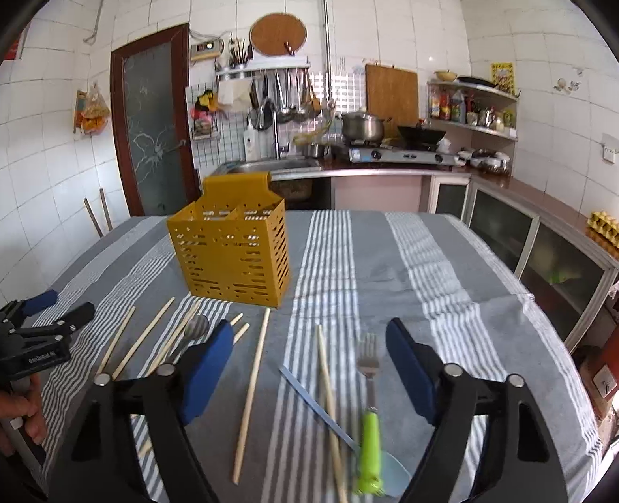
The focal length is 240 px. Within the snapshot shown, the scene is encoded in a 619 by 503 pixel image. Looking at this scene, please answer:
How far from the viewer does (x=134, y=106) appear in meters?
1.146

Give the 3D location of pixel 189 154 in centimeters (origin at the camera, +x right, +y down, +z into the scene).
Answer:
(-81.6, -66.6, 141.4)

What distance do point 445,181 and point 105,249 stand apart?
5.109 feet

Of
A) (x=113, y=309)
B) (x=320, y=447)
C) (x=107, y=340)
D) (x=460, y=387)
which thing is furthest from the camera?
(x=113, y=309)

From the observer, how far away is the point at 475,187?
1184 mm

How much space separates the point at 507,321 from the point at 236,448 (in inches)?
14.31

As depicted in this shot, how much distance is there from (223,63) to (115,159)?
103.9 cm

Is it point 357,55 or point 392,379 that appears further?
point 357,55

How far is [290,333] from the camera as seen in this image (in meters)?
0.281

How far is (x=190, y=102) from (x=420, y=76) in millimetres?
1668

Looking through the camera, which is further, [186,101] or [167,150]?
[167,150]

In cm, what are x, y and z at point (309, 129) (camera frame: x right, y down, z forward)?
(0.2, -79.9, 144.9)

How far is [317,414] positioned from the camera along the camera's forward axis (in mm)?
189

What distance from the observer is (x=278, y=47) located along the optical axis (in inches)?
44.96

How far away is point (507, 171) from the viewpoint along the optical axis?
128.5cm

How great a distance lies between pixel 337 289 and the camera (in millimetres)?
350

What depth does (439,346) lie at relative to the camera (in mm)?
241

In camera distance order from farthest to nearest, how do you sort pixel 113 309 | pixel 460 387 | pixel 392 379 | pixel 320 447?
pixel 113 309, pixel 392 379, pixel 320 447, pixel 460 387

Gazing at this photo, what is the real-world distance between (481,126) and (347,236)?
5.292ft

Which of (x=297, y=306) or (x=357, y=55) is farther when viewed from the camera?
(x=357, y=55)

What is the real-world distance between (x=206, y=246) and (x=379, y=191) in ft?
3.588

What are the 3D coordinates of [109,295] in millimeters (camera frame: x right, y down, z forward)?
(-368, 80, 329)

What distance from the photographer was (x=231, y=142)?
4.689ft
